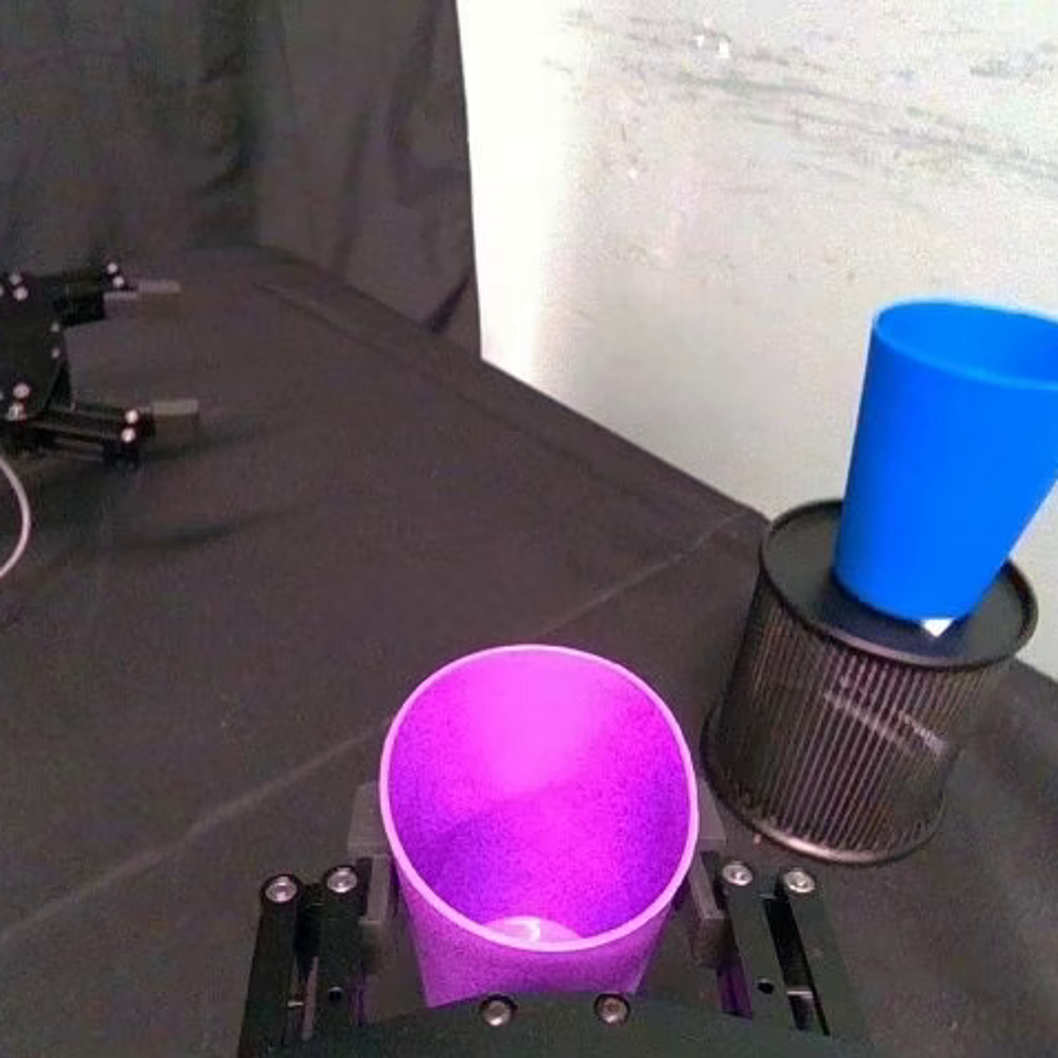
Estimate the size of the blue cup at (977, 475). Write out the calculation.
Actual size ≈ 9.4 cm
Edge pixels: (954, 618), (1005, 310)
Apparent size = sqrt((1005 - 954)^2 + (618 - 310)^2) = 312 px
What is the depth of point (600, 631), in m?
0.403
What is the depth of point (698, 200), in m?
0.782
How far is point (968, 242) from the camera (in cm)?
60.5
